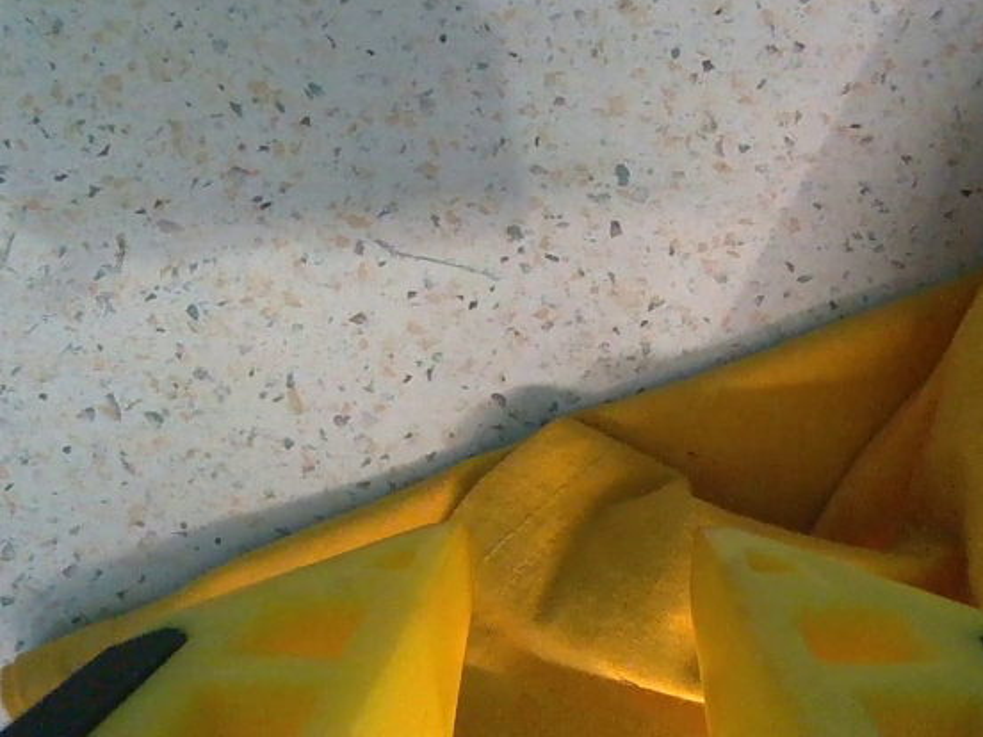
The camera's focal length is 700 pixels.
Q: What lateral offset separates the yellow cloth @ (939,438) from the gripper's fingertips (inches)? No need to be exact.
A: Maybe 3 in right.
